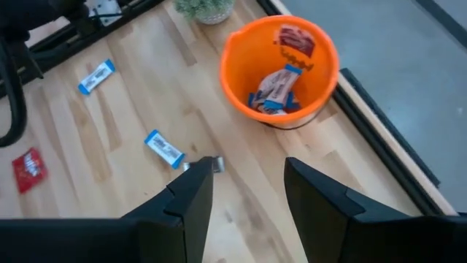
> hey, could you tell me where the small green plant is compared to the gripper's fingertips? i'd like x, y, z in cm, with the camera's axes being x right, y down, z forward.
(-8.2, -24.9, 35.2)
